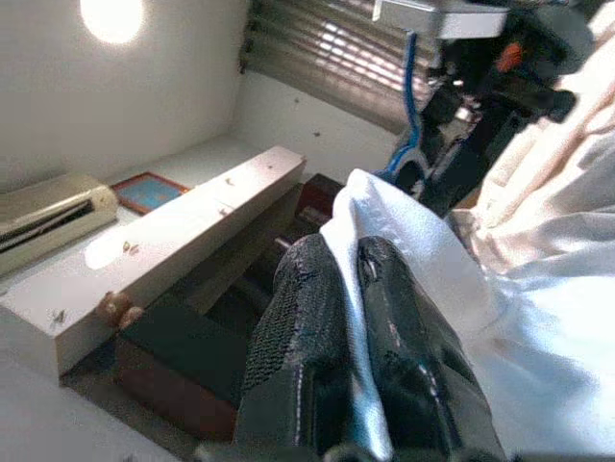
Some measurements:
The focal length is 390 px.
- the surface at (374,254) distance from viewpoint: 7.4 cm
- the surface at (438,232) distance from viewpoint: 11.8 cm
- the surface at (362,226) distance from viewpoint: 10.0 cm
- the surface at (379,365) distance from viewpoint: 6.0 cm
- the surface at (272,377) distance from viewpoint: 5.8 cm
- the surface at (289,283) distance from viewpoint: 7.2 cm
